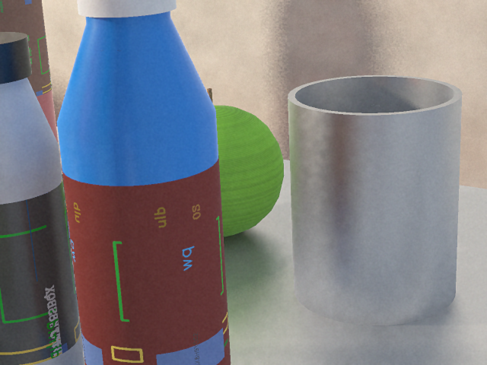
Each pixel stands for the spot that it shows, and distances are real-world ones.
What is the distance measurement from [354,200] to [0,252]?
0.136m

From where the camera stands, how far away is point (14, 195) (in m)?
0.300

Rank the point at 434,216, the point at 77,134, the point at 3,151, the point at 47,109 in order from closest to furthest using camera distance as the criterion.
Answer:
the point at 77,134 < the point at 3,151 < the point at 434,216 < the point at 47,109

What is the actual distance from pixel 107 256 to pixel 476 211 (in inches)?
10.53

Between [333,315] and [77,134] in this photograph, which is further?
[333,315]

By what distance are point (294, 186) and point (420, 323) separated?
7.6cm

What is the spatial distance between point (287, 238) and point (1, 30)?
10.31 inches

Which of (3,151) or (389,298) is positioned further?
(389,298)

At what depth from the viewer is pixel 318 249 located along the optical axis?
36.8 centimetres

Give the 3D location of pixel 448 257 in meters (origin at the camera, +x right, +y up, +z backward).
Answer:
(0.085, -0.031, -0.371)

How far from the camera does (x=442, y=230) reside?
1.192 ft

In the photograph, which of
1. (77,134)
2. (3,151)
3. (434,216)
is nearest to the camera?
(77,134)

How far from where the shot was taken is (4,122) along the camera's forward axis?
0.296 m

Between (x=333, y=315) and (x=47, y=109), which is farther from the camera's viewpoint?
(x=47, y=109)

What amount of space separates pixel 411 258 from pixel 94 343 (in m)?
0.135

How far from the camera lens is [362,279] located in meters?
0.361

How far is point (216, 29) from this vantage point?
2.521ft

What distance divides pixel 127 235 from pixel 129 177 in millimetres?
19

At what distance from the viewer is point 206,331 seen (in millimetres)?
292

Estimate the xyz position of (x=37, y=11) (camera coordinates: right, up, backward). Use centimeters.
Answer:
(-14.0, 11.7, -61.1)

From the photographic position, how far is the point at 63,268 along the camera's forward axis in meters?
0.321

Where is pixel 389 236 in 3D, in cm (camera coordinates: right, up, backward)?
(5.8, -2.2, -35.4)

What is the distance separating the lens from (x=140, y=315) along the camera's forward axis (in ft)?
0.920
